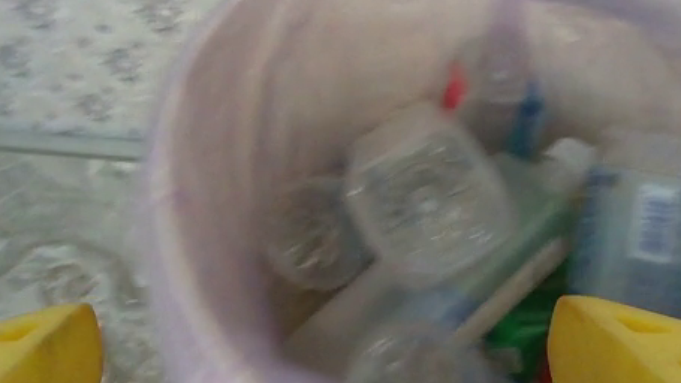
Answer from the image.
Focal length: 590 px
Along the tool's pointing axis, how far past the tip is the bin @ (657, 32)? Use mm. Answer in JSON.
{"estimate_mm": 202}

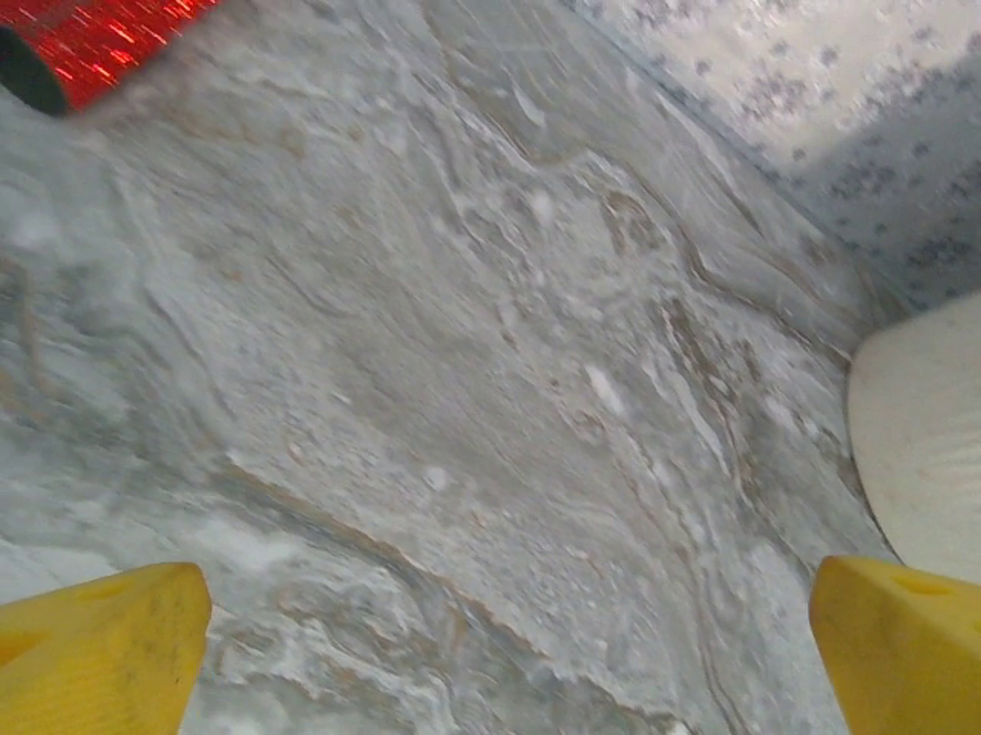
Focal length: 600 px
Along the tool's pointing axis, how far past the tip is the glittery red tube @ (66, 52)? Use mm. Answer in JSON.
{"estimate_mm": 161}

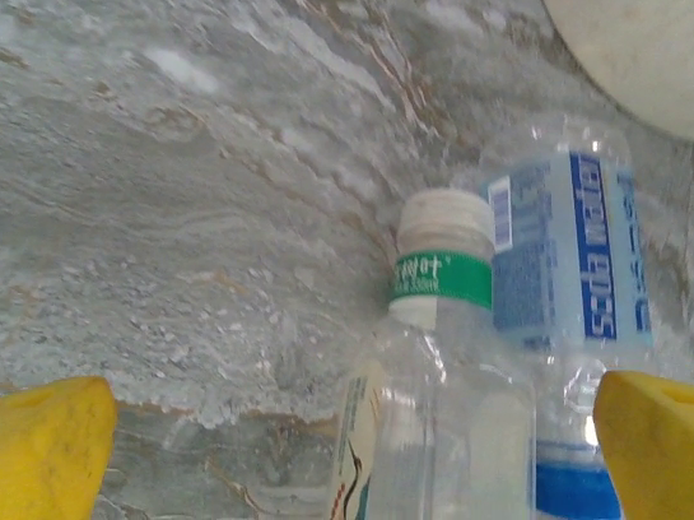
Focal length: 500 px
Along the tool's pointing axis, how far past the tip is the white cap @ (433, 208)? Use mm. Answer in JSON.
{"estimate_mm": 115}

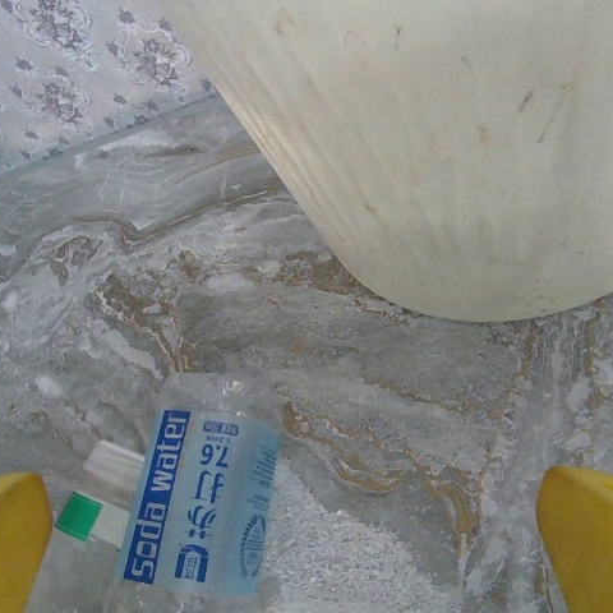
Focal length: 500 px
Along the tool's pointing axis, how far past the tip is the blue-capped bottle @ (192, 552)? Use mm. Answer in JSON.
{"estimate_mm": 75}

